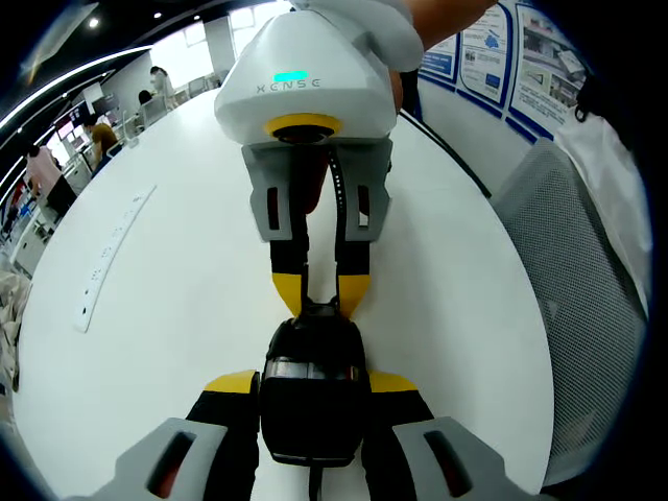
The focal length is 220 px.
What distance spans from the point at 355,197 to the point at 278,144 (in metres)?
0.056

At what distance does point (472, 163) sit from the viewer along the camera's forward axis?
1.520 meters

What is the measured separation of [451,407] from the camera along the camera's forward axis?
125 millimetres

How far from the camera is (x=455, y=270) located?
0.195m

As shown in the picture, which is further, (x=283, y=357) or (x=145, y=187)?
(x=145, y=187)

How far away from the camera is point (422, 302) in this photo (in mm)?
179

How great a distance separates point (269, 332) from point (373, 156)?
0.486 ft

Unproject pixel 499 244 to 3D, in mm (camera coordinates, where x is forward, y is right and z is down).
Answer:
(213, 228, -26)

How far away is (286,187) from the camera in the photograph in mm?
128

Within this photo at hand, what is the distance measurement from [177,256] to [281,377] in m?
0.215

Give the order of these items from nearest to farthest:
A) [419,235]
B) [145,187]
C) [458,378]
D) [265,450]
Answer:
[265,450]
[458,378]
[419,235]
[145,187]

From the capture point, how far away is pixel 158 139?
0.528 meters

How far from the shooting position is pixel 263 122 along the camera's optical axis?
0.063m

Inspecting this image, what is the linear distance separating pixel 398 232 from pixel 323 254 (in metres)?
0.085

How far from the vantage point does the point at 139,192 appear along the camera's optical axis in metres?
0.319

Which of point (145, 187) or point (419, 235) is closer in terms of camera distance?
point (419, 235)

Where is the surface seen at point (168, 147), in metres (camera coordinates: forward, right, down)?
(0.440, -0.417, -0.322)

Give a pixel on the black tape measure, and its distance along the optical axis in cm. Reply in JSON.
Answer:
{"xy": [313, 423], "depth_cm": 6.4}
